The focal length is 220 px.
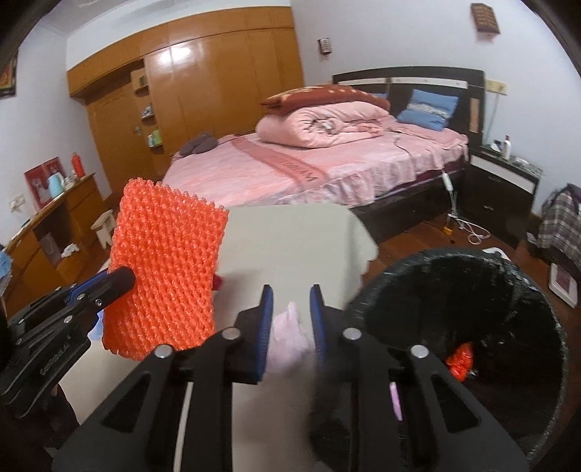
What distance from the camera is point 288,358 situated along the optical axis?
0.21 m

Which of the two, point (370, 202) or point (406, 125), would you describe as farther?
point (406, 125)

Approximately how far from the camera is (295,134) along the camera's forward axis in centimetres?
102.6

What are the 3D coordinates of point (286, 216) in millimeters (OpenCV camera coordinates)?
(-10, -42, 445)

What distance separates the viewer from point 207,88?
2427mm

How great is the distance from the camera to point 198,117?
102.12 inches

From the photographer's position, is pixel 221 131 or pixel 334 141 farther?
pixel 221 131

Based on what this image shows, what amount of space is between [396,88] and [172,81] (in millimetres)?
2780

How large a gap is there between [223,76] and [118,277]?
335.7 cm

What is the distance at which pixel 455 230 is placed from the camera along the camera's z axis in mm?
1065

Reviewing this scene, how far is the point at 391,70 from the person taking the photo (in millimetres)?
1452

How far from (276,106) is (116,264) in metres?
1.16

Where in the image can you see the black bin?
[545,327]

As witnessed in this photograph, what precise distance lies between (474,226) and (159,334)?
1.56 meters

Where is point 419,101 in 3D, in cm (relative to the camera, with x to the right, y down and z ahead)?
(97.3, -103.9, 125.4)

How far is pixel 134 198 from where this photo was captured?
147 mm

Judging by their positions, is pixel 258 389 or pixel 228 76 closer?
pixel 258 389

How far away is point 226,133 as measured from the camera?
113.66 inches
